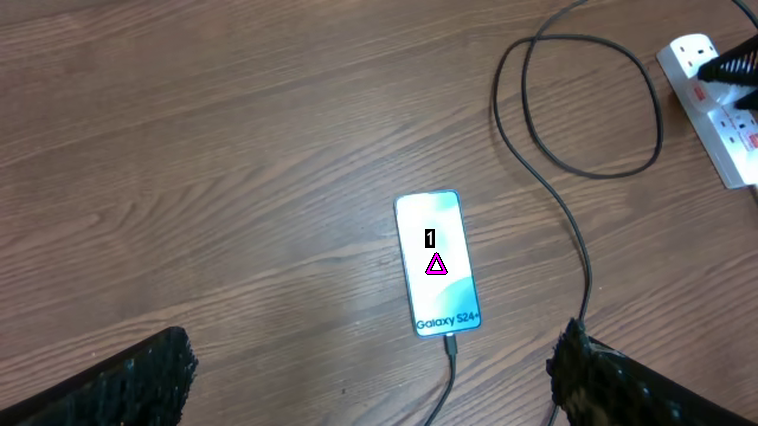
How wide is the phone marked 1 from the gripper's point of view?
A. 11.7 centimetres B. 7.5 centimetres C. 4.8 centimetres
B

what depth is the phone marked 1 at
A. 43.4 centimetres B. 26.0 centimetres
A

